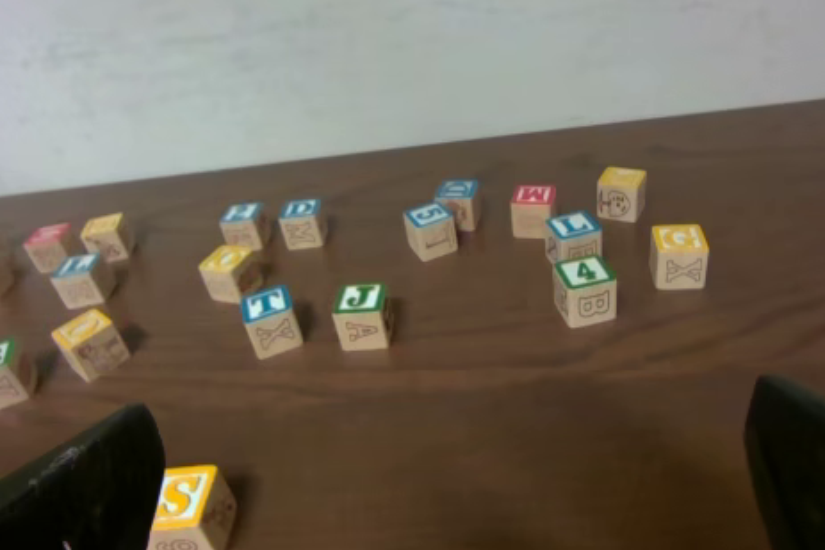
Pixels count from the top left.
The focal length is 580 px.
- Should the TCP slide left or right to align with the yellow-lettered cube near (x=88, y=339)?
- Left!
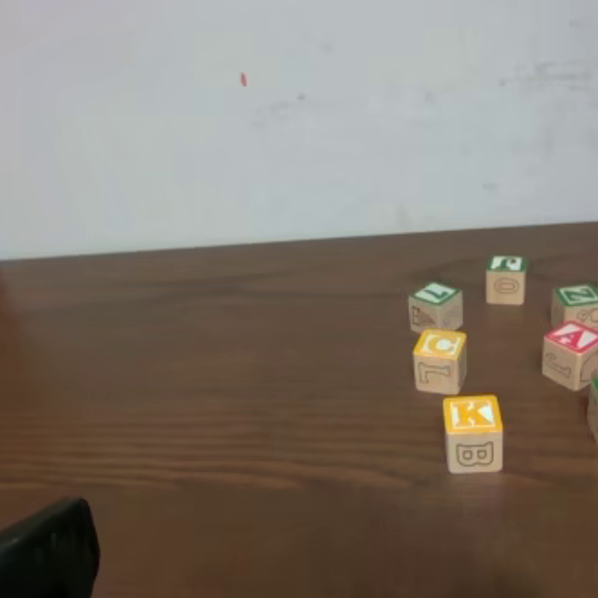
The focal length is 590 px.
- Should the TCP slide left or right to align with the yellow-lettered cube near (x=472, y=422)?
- Right!
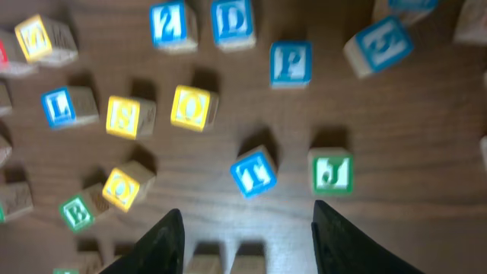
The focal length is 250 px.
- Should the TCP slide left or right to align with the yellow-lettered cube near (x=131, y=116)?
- Left!
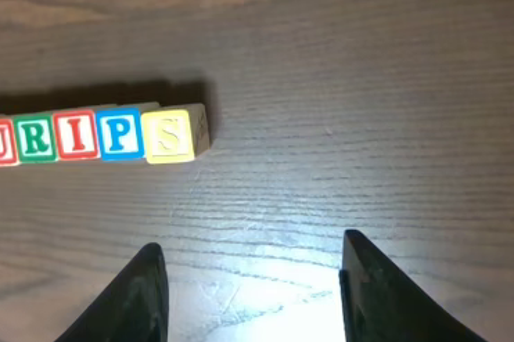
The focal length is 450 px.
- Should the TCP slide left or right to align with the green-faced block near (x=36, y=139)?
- Left!
